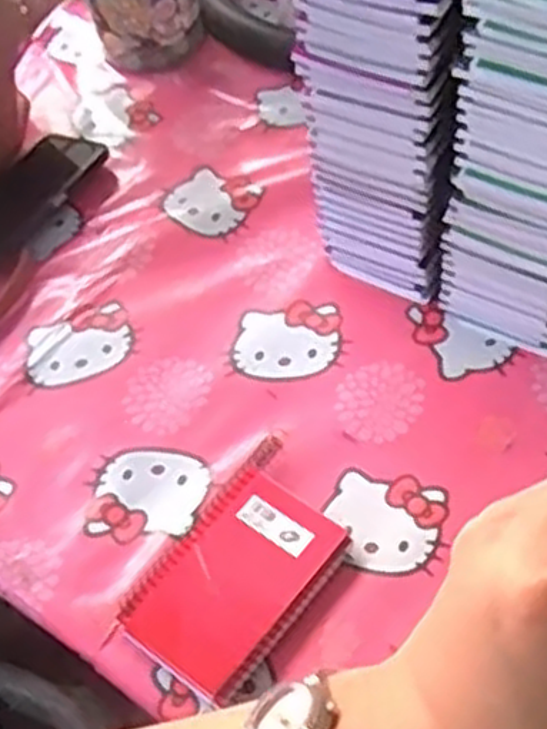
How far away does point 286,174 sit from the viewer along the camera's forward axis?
826mm

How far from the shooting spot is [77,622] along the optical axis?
621mm

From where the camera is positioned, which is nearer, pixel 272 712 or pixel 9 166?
pixel 272 712

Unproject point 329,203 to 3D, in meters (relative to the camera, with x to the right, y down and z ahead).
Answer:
(0.041, -0.119, 0.719)

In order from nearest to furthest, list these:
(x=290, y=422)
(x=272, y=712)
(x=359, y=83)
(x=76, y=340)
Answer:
1. (x=272, y=712)
2. (x=359, y=83)
3. (x=290, y=422)
4. (x=76, y=340)

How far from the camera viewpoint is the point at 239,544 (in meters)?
0.616

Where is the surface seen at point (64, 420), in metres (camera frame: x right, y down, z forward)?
(-0.150, 0.040, 0.710)

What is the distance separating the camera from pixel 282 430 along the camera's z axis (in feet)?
2.223

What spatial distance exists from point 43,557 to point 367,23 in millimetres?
394

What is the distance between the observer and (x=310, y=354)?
0.722m

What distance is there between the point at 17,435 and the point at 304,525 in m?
0.230

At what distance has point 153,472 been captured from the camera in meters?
0.674

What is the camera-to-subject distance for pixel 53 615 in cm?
62.9

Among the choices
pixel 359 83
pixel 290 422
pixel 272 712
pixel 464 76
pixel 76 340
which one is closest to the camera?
pixel 272 712

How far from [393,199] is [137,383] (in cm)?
22.9

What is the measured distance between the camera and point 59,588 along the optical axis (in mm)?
636

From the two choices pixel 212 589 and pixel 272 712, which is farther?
pixel 212 589

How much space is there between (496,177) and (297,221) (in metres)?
0.237

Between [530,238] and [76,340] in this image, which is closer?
[530,238]

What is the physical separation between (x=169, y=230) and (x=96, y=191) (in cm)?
8.0

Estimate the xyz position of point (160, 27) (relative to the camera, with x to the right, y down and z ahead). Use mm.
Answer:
(-102, -307, 903)

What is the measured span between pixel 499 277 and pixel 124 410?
0.281 meters

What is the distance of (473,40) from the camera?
20.85 inches
